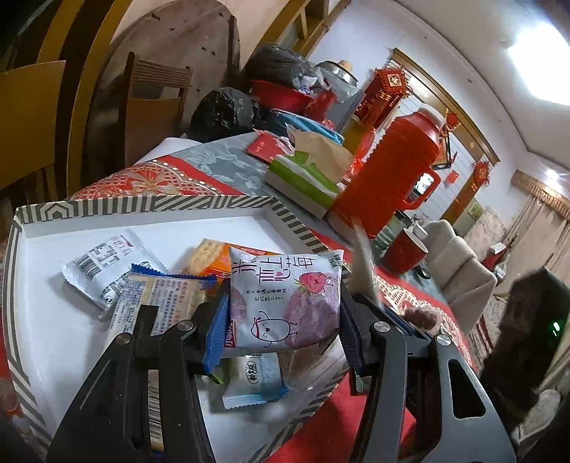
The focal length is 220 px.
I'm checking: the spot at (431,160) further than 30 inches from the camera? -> no
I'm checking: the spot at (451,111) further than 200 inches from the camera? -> no
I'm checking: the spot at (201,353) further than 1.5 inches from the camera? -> yes
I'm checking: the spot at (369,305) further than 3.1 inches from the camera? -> yes
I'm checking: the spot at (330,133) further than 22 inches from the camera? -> yes
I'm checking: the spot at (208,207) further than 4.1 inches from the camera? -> yes
